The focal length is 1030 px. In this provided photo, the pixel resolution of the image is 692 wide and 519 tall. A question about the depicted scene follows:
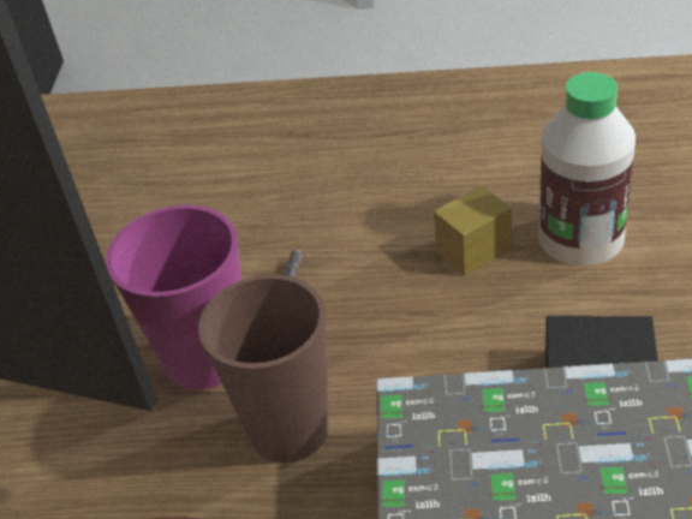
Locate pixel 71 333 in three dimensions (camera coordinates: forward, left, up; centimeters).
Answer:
(49.1, 12.9, -3.5)

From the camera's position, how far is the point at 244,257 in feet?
2.331

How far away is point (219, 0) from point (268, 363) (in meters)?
1.864

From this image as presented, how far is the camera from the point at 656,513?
47.3cm

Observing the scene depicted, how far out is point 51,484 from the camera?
591mm

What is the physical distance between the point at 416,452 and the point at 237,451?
12.6 centimetres

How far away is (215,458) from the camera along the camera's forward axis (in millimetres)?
591

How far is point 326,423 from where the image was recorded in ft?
1.915

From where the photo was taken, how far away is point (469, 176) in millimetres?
748

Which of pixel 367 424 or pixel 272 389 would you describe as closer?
pixel 272 389

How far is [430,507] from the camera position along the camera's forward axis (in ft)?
1.606

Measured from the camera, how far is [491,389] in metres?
0.537

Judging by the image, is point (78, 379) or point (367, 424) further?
point (367, 424)

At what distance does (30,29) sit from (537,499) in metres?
1.725

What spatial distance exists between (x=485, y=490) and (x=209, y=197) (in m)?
0.353

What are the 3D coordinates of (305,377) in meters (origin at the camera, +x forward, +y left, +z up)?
(0.532, 0.021, -0.061)
